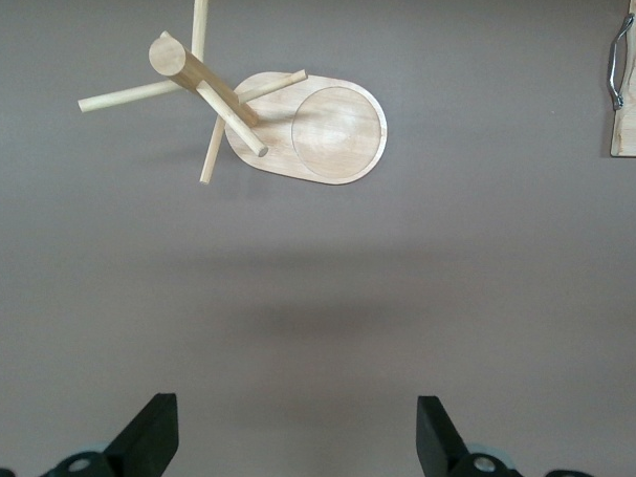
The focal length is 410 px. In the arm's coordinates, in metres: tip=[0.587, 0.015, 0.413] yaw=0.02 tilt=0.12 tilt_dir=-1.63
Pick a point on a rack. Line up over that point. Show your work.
Rack: pixel (337, 135)
Going straight down, the gripper lands at: (320, 233)
Offset right in the image: about 0.028 m
Offset up in the image: about 0.132 m
Image right, in the arm's axes = (cos(yaw), sin(yaw)) = (cos(0.02), sin(0.02)) = (1.000, 0.020)
Image up, in the arm's axes = (-sin(yaw), cos(yaw)) = (-0.020, 1.000)
Move = offset right * image right + offset up * image up = 0.028 * (1.000, 0.020) + 0.132 * (-0.020, 1.000) = (0.025, 0.133) m
New position = tip + move = (0.587, 0.015) + (0.025, 0.133) = (0.612, 0.148) m
Length of the move = sqrt(0.025^2 + 0.133^2) = 0.135 m
Lined up before the move (within 0.02 m)? 0.135 >= 0.02, so no
